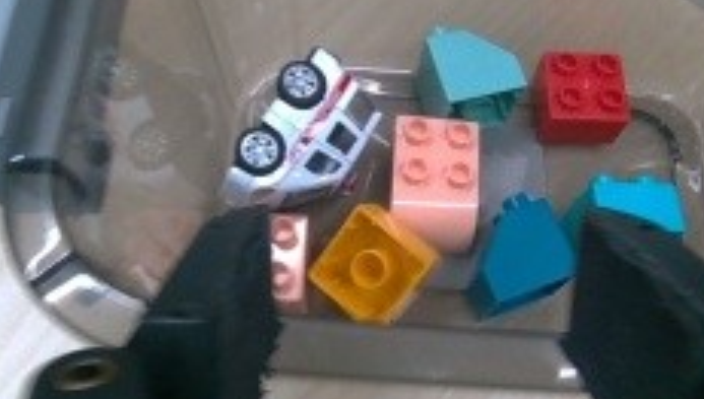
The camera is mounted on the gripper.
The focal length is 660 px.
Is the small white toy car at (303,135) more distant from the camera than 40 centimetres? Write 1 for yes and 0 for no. 0
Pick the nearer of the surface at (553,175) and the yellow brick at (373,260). yellow brick at (373,260)
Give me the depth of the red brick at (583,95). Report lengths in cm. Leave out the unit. 25.7
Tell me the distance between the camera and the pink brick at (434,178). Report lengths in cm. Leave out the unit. 24.2
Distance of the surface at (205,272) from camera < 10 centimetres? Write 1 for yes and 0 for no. 1
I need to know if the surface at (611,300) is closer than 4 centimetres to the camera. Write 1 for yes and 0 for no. 0
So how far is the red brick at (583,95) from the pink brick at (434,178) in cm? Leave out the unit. 7.0
